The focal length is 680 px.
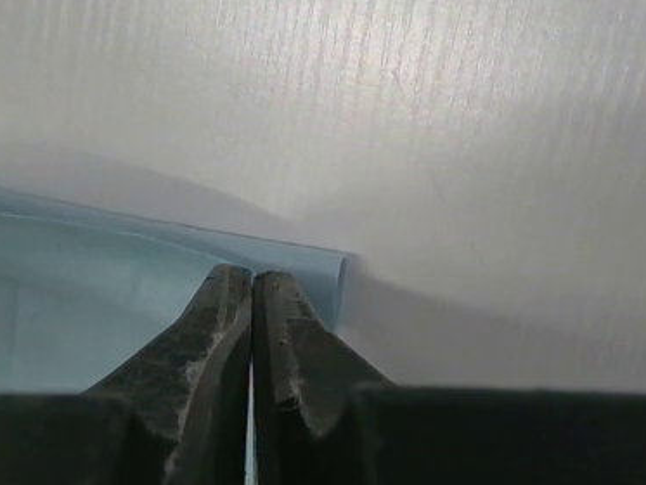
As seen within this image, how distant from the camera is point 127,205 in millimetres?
183

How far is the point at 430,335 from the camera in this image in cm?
16.5

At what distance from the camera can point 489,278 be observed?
159 millimetres

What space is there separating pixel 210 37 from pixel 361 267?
69 millimetres

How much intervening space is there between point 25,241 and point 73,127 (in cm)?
3.9

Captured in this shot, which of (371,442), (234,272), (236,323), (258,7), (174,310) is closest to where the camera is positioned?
(371,442)

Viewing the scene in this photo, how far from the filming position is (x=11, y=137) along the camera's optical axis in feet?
0.625

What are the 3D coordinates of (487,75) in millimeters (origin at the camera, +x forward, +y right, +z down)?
(152, 36, -37)

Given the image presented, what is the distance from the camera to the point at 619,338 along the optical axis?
0.154m

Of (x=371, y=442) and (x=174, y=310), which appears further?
(x=174, y=310)

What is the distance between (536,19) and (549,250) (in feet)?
0.165

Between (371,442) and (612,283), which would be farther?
(612,283)

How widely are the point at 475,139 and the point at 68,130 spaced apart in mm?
110

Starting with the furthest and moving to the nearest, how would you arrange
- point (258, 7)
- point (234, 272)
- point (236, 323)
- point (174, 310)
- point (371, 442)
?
point (174, 310) → point (258, 7) → point (234, 272) → point (236, 323) → point (371, 442)

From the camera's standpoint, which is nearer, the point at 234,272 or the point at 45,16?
the point at 234,272

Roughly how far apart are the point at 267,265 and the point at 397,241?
33 millimetres

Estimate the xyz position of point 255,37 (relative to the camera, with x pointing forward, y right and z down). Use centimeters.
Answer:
(16.6, -1.7, -5.1)

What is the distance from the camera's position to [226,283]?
13.2 centimetres

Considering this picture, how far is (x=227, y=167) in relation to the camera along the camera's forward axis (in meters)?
0.173

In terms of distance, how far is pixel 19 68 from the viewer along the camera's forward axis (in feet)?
0.611

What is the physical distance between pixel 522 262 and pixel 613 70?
1.78 inches

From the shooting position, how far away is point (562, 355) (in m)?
0.157

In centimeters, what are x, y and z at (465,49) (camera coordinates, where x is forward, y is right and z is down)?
(15.3, 3.2, -4.3)
